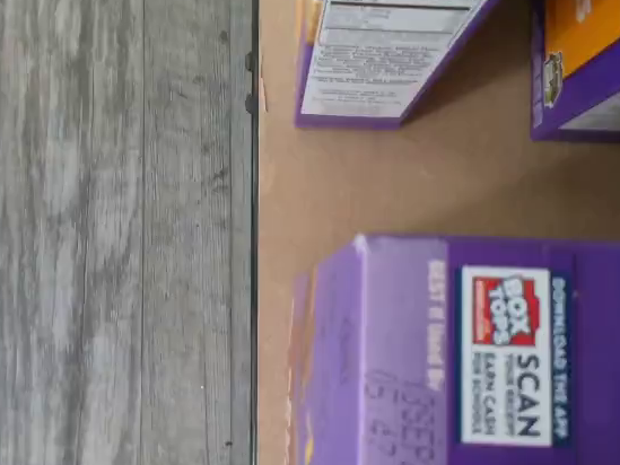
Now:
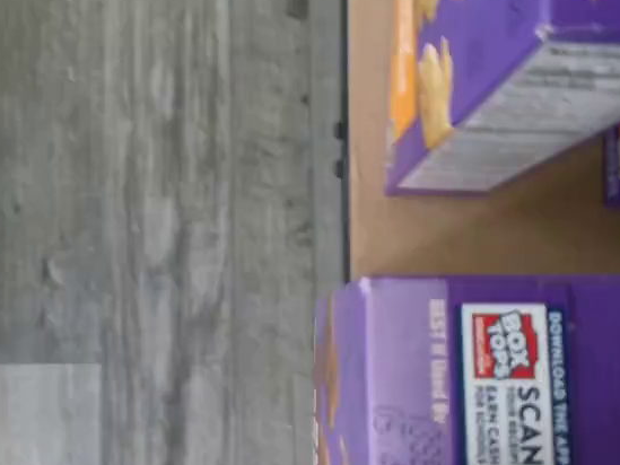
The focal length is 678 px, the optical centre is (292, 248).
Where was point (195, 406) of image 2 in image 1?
[99, 366]
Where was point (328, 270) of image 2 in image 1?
[246, 220]
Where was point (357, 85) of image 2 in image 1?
[264, 7]
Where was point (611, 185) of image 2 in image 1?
[537, 115]
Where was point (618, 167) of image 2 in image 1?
[543, 94]
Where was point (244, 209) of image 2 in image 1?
[156, 154]
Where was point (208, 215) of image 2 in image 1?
[116, 159]
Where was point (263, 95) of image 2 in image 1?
[178, 32]
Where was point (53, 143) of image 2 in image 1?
out of view
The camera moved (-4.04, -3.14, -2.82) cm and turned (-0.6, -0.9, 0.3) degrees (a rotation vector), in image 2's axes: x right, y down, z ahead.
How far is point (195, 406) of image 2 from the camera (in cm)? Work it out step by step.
Same point in image 1: (99, 366)
Lens distortion: small
Corrected for the turn = (99, 366) rotated by (0.6, 0.9, -0.3) degrees = (111, 359)
Disparity in x = 111 - 195 = -84 px
Pixels from centre = 111 - 292 = -181 px
Depth = (focal length × move right - pixels from centre × move ahead) / disparity = (678 × (-4.04) - (-181) × (-2.82)) / (-84) = (-2739.12 - 510.42) / (-84) = -3249.54 / (-84) = 38.7 cm
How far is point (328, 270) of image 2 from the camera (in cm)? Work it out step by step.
Same point in image 1: (246, 220)
Lens distortion: small
Corrected for the turn = (246, 220) rotated by (0.6, 0.9, -0.3) degrees = (257, 213)
Disparity in x = 257 - 328 = -71 px
Pixels from centre = 257 - 292 = -35 px
Depth = (focal length × move right - pixels from centre × move ahead) / disparity = (678 × (-4.04) - (-35) × (-2.82)) / (-71) = (-2739.12 - 98.7) / (-71) = -2837.82 / (-71) = 40.0 cm
